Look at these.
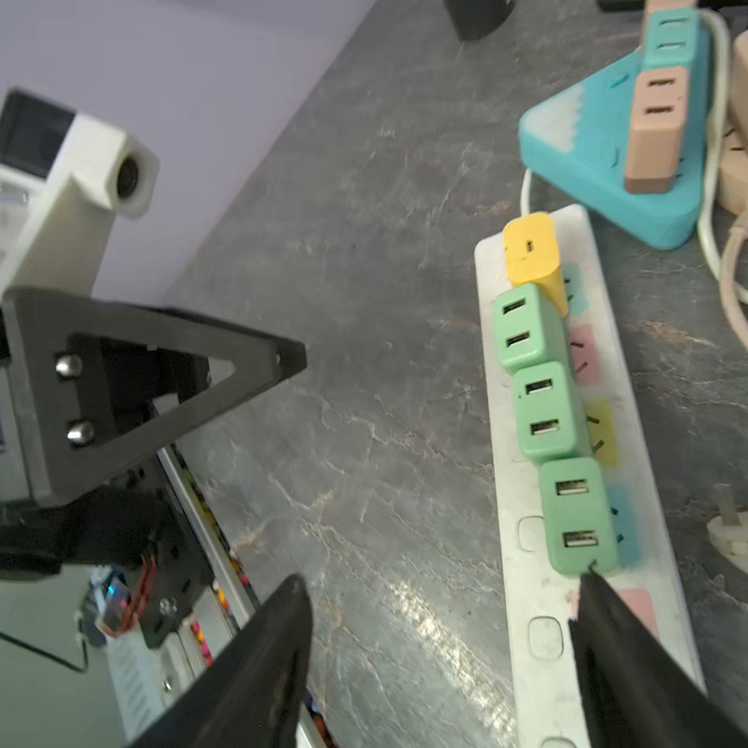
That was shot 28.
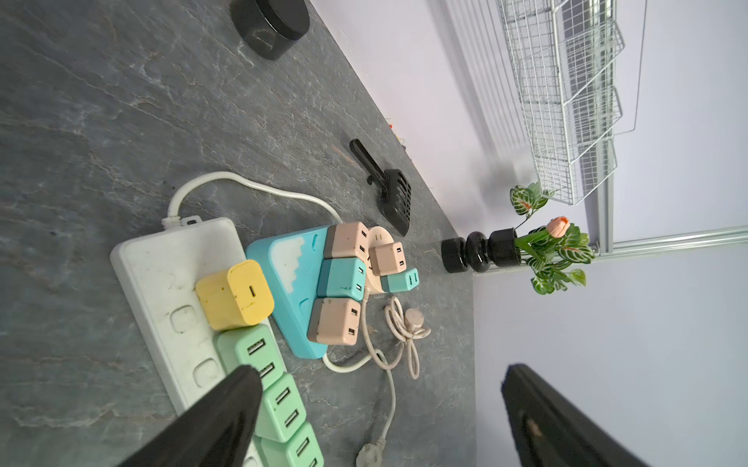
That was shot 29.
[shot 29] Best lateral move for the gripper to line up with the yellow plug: left.
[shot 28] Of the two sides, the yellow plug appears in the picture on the right.
